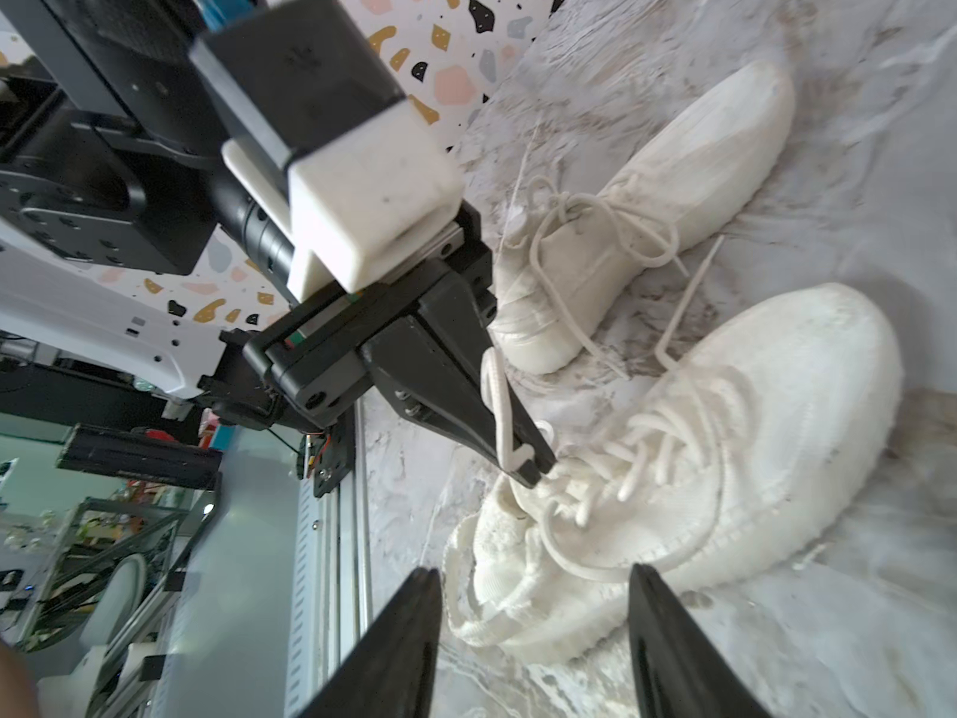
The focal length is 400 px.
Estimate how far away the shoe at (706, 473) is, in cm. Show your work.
Physical size ≈ 21.8 cm
Edges: (463, 640), (896, 344)
Size in pixels = √((896 − 463)² + (640 − 344)²) = 525 px
Depth = focal length × physical size / size in pixels = 400 × 21.8 / 525 = 16.6 cm
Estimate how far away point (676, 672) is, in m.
0.066
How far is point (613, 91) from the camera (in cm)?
38.5
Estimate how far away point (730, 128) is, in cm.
23.9
